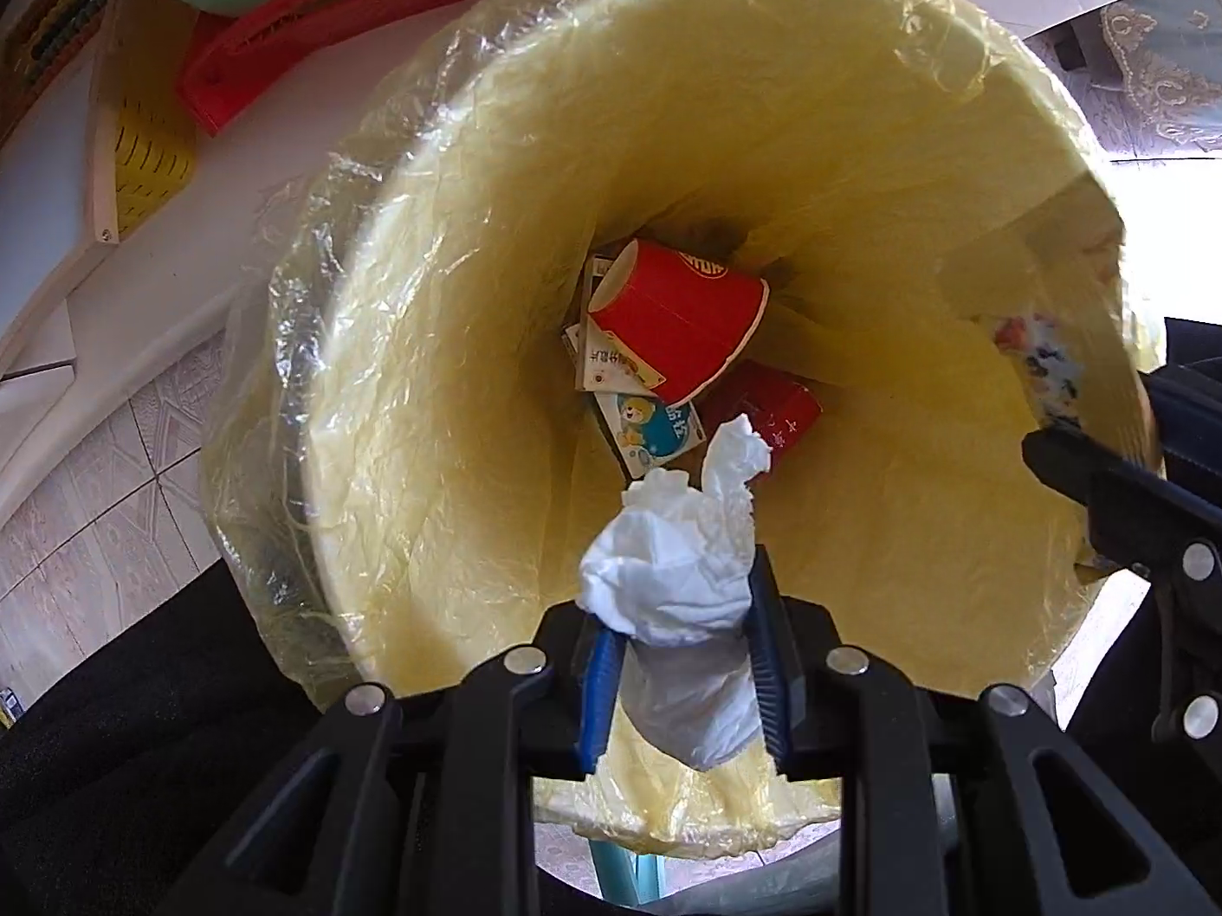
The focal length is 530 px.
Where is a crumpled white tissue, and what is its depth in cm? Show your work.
Location: (676, 564)
Opposite edges: (581, 589), (751, 594)
Apparent size = √((751 − 581)² + (594 − 589)²) = 170 px
Actual size ≈ 3.2 cm
Distance = focal length × actual size / apparent size = 530 × 3.2 / 170 = 10.0 cm
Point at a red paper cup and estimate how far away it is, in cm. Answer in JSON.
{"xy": [685, 317], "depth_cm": 29.0}
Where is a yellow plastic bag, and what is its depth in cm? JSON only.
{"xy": [486, 330], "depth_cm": 17.1}
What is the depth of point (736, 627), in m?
0.096
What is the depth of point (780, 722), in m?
0.070
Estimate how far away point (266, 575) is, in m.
0.083
